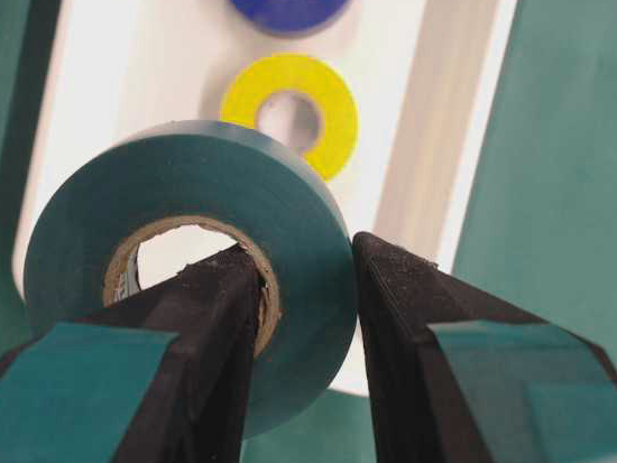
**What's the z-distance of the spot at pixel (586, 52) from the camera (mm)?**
Maybe 403 mm.

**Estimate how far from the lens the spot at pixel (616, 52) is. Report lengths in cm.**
40.2 cm from the camera.

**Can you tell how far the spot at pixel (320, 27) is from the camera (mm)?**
392 mm from the camera.

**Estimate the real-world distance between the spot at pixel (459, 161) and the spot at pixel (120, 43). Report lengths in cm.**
About 20.1 cm apart.

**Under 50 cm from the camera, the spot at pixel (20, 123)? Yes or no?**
yes

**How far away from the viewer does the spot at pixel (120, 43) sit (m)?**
Approximately 0.406 m.

